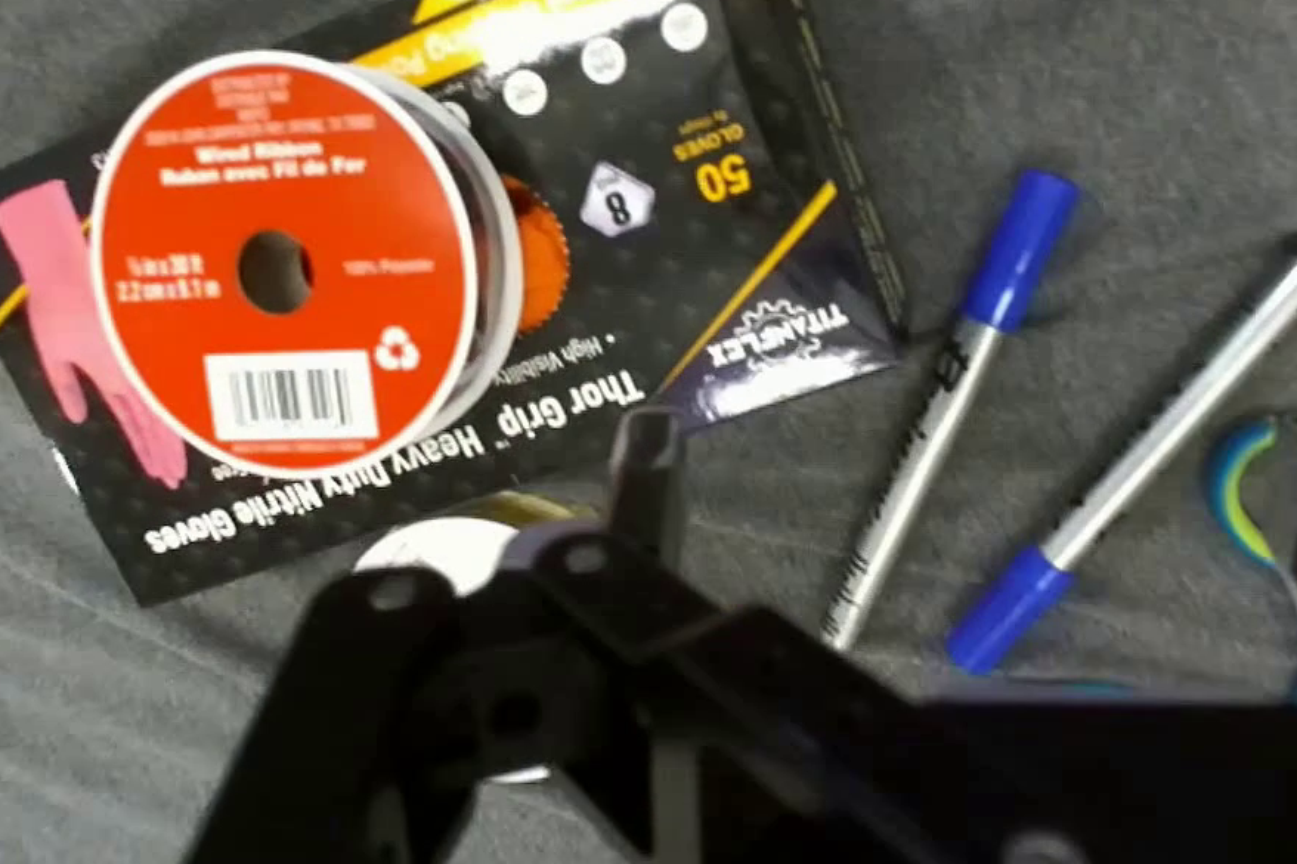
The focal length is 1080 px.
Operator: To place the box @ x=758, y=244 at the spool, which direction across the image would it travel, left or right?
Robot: left
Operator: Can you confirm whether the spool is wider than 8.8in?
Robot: no
